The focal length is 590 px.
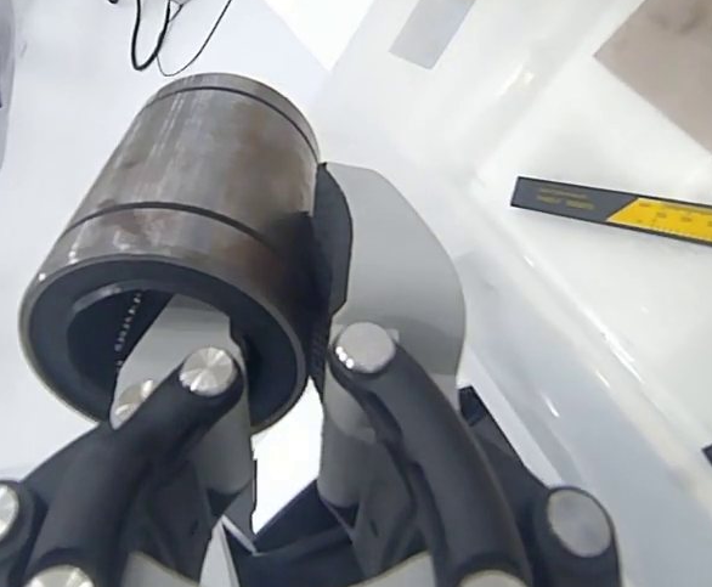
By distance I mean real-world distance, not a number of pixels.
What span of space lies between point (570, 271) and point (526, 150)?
68mm

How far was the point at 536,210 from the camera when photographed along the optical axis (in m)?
0.30

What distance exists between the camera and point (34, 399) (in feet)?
9.61

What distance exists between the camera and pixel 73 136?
3152mm

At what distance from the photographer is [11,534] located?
0.226 feet

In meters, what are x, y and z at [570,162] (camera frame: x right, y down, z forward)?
(0.105, -0.064, 0.290)

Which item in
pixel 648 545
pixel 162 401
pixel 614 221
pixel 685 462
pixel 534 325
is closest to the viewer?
pixel 162 401

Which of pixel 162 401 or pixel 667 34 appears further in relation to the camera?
pixel 667 34

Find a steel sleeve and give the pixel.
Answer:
(201, 176)

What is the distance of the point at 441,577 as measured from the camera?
66mm

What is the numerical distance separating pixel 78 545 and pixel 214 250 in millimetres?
46

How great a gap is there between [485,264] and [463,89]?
10.7cm

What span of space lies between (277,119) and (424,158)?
241 millimetres

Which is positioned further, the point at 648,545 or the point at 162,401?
the point at 648,545

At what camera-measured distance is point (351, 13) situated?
42.2 centimetres

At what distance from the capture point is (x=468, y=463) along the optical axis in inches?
2.86

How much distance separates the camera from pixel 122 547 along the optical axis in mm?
67

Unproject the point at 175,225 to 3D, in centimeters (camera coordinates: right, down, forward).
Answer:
(-2.9, -1.1, 9.2)
